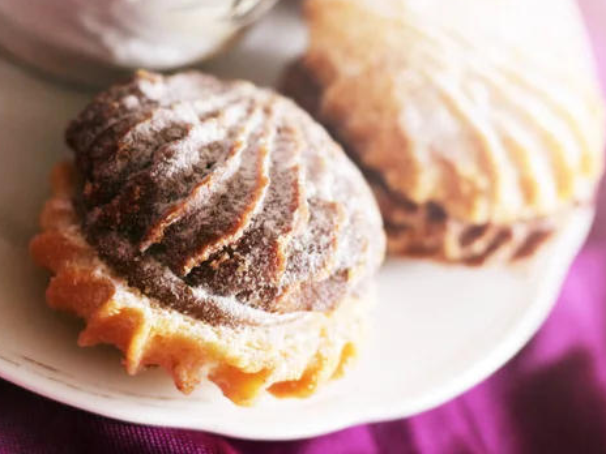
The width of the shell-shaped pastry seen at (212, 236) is 5 centimetres.
